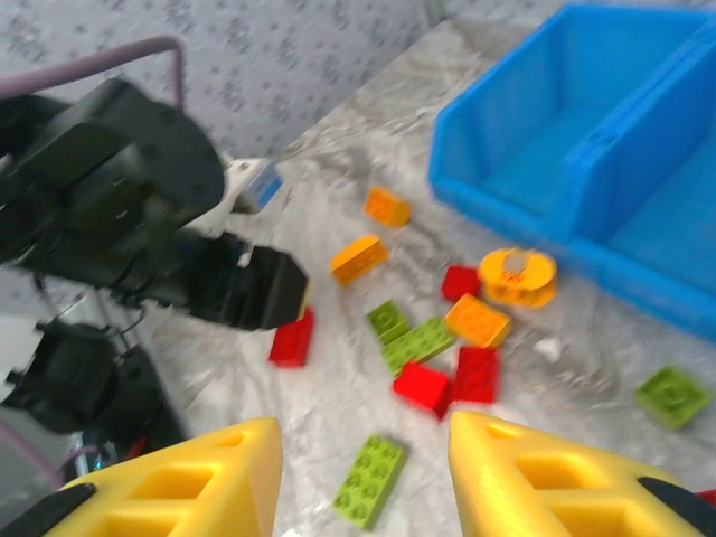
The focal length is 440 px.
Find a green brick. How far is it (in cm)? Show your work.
Pixel: (364, 492)
Opposite edges: (349, 471), (389, 492)
Size in the image = √((389 - 349)² + (492 - 471)²) = 45 px
True size ≈ 3.5 cm
Distance from the camera = focal length · true size / size in the image = 440 · 3.5 / 45 = 34.2 cm
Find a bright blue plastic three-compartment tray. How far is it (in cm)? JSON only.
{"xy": [577, 150], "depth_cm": 33.0}
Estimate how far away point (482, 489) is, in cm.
7.1
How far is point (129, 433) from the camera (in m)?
0.443
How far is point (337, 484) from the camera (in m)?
0.360
